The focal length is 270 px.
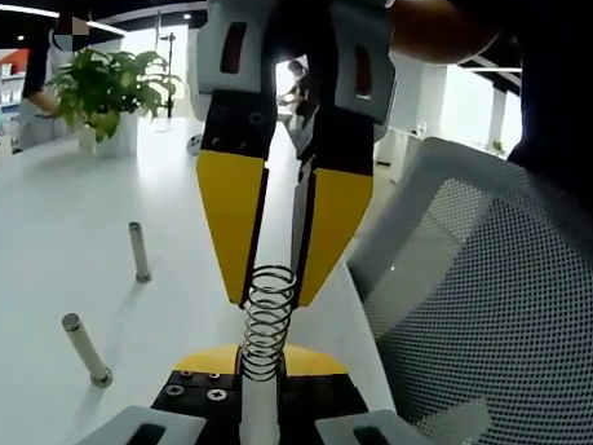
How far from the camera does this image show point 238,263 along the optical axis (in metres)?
0.08

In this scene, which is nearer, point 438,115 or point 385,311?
point 385,311

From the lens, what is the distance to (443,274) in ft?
0.70

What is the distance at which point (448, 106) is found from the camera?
3.83 metres

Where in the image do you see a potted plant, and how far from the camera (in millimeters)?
(111,91), 513 millimeters

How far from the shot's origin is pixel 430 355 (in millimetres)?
181

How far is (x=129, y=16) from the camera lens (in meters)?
3.05

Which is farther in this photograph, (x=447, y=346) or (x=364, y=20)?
(x=447, y=346)

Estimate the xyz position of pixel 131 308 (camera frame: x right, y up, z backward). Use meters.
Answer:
(-0.135, -0.073, -0.188)

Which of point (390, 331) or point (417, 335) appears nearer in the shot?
point (417, 335)

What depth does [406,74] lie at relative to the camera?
13.073 feet

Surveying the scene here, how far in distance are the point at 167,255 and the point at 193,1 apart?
4.83 m

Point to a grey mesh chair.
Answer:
(504, 325)

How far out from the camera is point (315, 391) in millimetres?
70

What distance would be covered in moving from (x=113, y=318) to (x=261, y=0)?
232 millimetres

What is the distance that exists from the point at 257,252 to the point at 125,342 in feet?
0.55

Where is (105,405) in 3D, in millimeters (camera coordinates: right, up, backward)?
(-112, -114, -107)

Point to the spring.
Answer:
[268,322]

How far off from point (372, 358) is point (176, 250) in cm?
22.3

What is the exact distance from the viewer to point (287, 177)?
56.5 centimetres
